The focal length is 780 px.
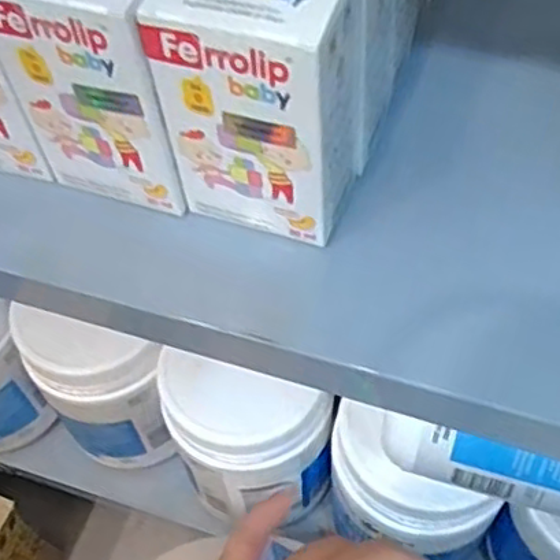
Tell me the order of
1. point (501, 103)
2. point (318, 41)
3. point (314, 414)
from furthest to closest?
point (314, 414)
point (501, 103)
point (318, 41)

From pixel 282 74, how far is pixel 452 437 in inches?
6.85

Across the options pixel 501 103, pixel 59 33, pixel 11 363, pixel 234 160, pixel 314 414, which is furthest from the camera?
pixel 11 363

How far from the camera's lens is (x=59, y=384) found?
456 mm

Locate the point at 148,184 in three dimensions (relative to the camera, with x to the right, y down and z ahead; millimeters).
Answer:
(-49, -35, 291)

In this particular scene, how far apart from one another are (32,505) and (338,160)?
0.51 meters

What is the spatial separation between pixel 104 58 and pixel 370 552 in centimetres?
19.7

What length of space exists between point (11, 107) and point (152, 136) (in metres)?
0.06

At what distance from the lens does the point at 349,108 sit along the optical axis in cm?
26.7

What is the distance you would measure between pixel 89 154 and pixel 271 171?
0.07 meters

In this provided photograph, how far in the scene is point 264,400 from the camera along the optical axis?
42.5 centimetres

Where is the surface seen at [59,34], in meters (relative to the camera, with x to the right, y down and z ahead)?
(-0.068, -0.075, 0.243)

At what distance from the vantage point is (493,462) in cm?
32.4

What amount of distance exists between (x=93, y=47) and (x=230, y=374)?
0.23 m

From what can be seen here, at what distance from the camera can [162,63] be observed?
0.24 metres

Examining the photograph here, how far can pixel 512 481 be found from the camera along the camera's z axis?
1.079 ft

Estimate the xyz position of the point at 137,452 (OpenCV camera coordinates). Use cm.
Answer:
(-9.8, 11.8, 53.0)

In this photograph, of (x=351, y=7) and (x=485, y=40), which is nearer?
(x=351, y=7)

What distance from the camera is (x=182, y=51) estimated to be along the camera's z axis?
235 mm

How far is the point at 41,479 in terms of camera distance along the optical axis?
0.59m

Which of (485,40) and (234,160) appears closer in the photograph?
(234,160)

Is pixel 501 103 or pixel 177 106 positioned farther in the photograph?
pixel 501 103

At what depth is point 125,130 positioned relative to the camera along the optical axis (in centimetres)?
27.1
